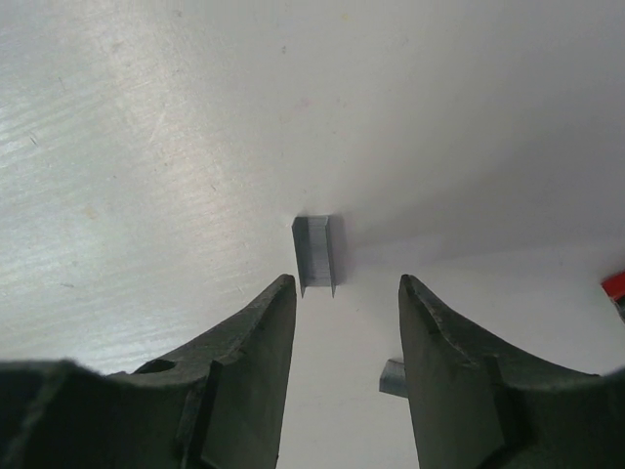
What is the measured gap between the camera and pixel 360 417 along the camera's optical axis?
20.4cm

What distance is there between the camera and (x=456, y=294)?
161 mm

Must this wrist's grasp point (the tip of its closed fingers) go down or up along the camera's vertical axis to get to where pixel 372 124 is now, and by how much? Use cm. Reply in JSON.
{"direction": "up", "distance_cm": 5.3}

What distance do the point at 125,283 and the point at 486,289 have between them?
150 millimetres

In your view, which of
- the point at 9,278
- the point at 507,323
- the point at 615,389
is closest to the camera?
the point at 615,389

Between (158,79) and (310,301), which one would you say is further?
(310,301)

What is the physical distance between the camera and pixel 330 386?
0.646ft

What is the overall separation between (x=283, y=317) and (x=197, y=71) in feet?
0.27

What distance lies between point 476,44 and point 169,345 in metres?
0.18

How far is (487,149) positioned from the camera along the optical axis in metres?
0.13

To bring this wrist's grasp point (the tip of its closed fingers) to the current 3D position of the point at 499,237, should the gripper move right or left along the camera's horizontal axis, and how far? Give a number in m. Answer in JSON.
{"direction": "right", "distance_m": 0.056}

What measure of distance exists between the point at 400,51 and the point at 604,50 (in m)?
0.06

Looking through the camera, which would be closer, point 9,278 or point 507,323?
point 507,323

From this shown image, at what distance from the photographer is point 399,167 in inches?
5.54

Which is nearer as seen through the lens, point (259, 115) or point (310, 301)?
point (259, 115)

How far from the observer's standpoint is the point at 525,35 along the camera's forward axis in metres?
0.12

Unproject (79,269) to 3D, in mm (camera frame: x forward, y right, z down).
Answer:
(186, -98, 15)

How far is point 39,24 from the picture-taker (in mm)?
139

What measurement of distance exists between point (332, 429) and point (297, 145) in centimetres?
14.7

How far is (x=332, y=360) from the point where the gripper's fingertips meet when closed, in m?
0.06

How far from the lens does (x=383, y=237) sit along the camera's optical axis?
6.10 inches

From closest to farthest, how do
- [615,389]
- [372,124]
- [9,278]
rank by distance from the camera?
1. [615,389]
2. [372,124]
3. [9,278]

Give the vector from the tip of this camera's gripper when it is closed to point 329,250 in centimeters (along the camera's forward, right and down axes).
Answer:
(1.1, -0.5, -1.1)

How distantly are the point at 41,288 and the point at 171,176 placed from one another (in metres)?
0.09

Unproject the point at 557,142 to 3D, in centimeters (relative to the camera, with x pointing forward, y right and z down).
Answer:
(12.8, 7.9, -3.0)

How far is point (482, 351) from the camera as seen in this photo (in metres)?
0.08

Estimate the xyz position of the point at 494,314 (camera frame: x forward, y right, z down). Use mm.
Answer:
(163, 73, 32)
